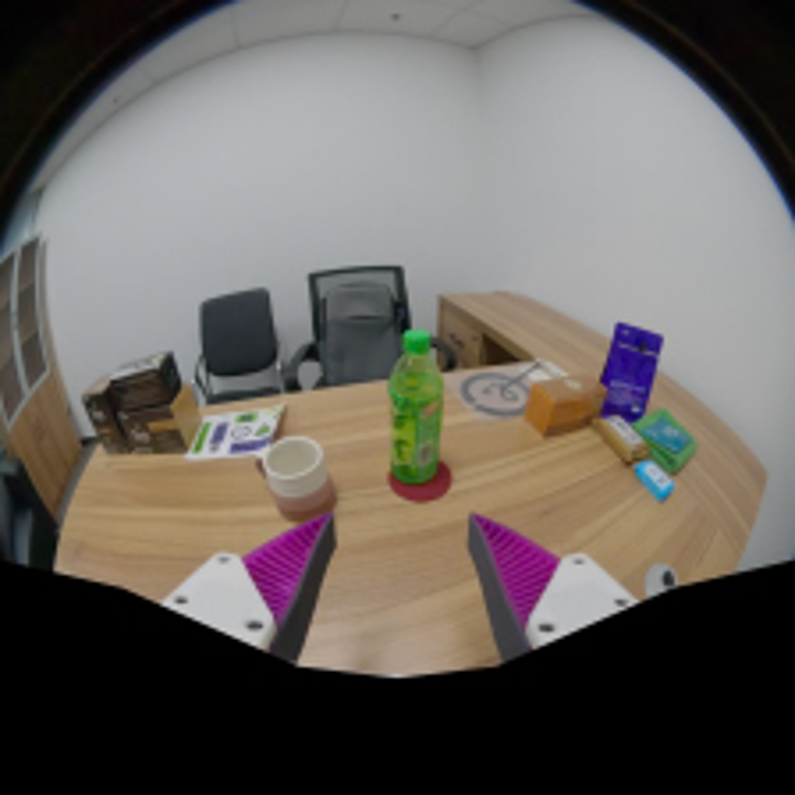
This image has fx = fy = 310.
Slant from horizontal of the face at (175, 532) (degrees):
0°
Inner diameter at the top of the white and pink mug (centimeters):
6.4 cm
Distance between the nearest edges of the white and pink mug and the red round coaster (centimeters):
8.1 cm
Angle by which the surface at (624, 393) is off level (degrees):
62°
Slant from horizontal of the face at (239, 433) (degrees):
1°
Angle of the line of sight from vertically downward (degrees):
59°
